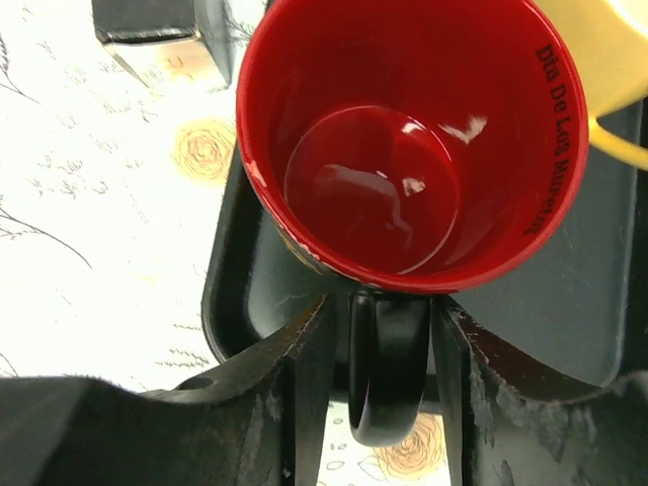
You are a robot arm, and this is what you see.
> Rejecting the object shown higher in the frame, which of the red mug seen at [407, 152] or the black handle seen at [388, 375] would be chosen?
The black handle.
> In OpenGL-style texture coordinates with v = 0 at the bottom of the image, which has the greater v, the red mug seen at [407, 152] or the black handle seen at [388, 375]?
The red mug.
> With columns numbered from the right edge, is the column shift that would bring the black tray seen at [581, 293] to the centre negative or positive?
Positive.
